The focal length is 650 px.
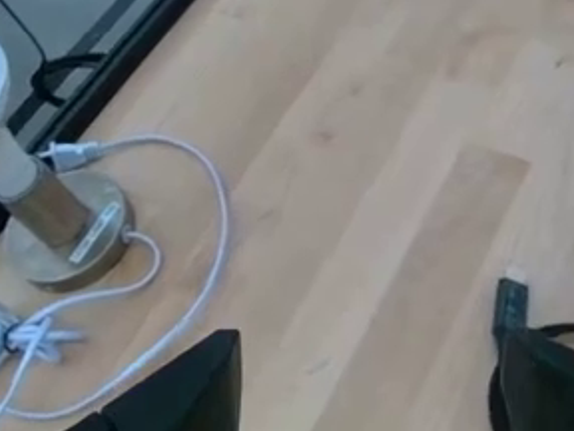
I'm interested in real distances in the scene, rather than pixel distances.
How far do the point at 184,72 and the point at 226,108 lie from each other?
65 millimetres

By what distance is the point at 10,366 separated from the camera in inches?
17.63

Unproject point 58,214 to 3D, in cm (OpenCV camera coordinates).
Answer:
(-15.9, 0.0, 45.6)

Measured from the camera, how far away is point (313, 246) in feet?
1.462

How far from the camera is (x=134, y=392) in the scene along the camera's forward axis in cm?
8.1

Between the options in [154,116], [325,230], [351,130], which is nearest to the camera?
[325,230]

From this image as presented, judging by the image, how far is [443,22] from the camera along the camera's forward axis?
0.532m

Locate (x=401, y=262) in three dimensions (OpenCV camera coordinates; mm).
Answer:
(76, 31, 423)

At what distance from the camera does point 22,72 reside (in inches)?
80.30

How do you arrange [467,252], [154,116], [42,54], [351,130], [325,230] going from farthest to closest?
[42,54], [154,116], [351,130], [325,230], [467,252]

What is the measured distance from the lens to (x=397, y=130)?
0.483 metres

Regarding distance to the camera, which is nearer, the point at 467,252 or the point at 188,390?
the point at 188,390

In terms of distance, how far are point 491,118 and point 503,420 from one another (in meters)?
0.220

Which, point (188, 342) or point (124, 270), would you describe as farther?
point (124, 270)

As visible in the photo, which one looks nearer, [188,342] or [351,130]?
[188,342]

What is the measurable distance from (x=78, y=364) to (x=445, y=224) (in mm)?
266

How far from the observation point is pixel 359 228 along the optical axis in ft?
1.460

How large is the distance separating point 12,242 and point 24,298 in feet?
0.143

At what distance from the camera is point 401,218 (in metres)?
0.441

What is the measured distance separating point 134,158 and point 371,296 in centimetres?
23.3

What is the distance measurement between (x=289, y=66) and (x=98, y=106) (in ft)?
0.557

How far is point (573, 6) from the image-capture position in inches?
20.00

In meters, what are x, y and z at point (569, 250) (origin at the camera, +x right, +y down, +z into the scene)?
(0.178, 0.022, 0.400)
